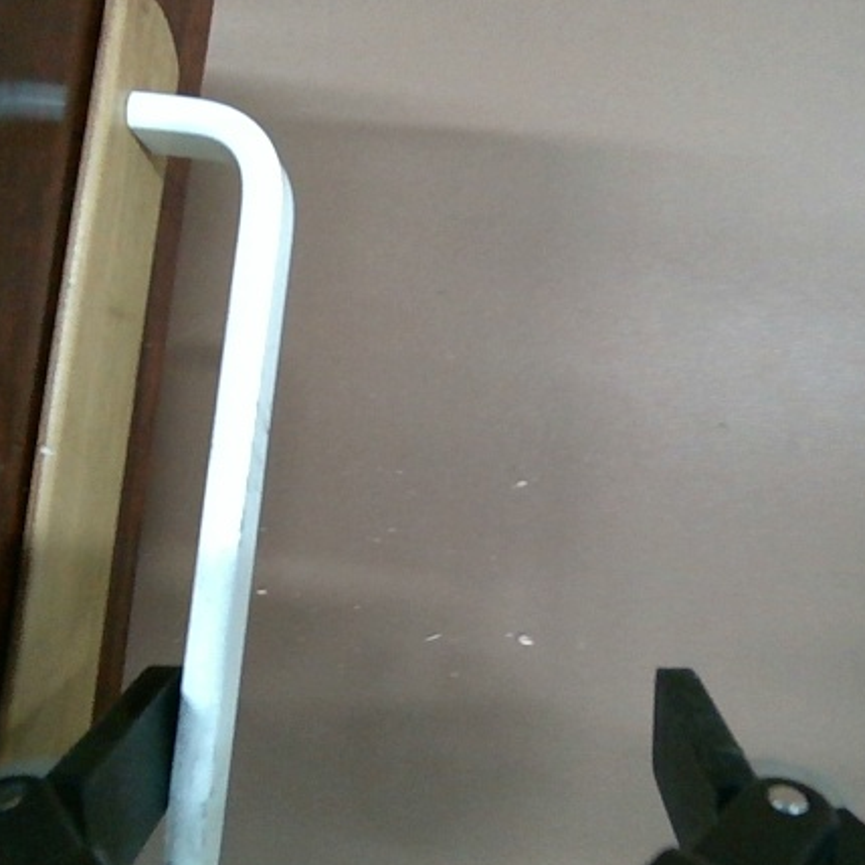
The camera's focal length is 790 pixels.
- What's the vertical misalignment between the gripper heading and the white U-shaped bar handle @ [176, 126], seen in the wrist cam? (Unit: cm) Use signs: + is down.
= -11.8
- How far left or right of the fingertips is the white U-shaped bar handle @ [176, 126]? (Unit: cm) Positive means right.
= -4.7
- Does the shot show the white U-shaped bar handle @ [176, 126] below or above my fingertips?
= above
